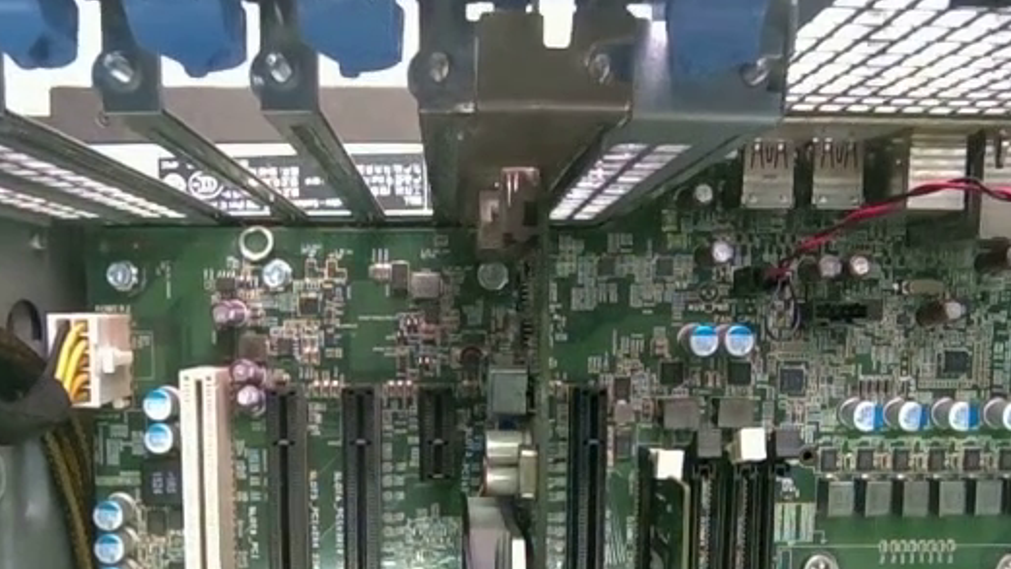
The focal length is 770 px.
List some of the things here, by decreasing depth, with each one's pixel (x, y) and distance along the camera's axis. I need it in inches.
- silver blue capacitor: [856, 414]; 8.3 in
- silver blue capacitor: [109, 548]; 8.1 in
- silver blue capacitor: [701, 340]; 8.1 in
- silver blue capacitor: [117, 511]; 8.1 in
- silver blue capacitor: [158, 437]; 8.0 in
- silver blue capacitor: [162, 404]; 8.0 in
- silver blue capacitor: [738, 340]; 8.0 in
- white slot connector: [105, 366]; 7.5 in

